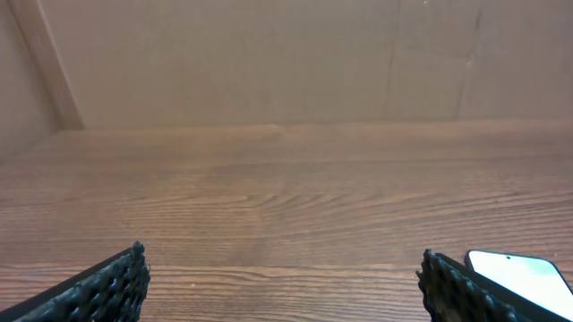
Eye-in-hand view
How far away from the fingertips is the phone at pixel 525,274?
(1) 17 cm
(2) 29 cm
2

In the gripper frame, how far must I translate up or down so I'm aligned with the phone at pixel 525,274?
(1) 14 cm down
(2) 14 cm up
1

